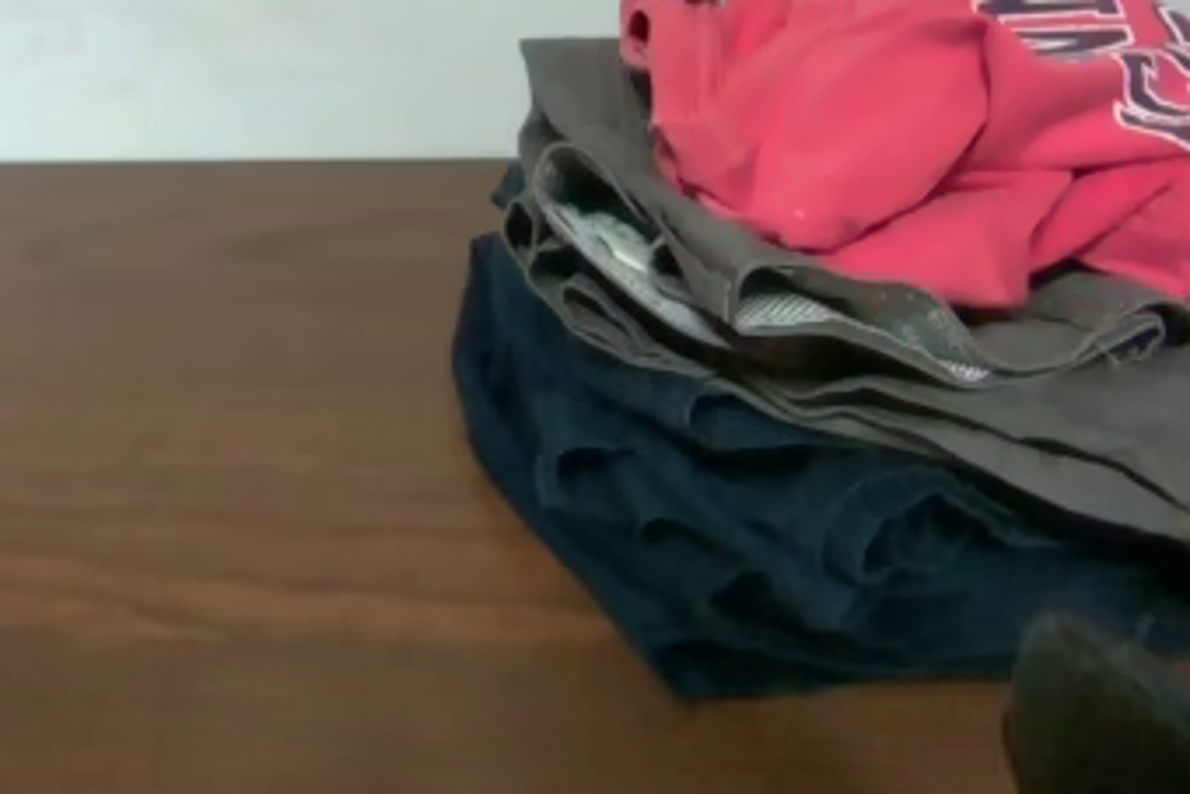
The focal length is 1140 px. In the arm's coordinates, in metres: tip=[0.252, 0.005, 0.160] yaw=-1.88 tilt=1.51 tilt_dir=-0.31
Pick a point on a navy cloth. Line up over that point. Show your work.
Navy cloth: pixel (806, 561)
Where the gripper would land: below the picture
Error right in the picture ≈ 0.086 m
Error up in the picture ≈ 0.162 m
Picture right, in the arm's axes = (cos(yaw), sin(yaw)) = (cos(-1.88), sin(-1.88)) = (-0.304, -0.953)
Picture up, in the arm's axes = (-sin(yaw), cos(yaw)) = (0.953, -0.304)
Move = error right · picture right + error up · picture up = 0.086 · (-0.304, -0.953) + 0.162 · (0.953, -0.304) = (0.128, -0.131) m
New position = tip + move = (0.252, 0.005) + (0.128, -0.131) = (0.380, -0.126) m
Distance to move = √(0.128² + (-0.131)²) = 0.183 m
Already lined up (within 0.02 m)? 0.183 ≥ 0.02, so no
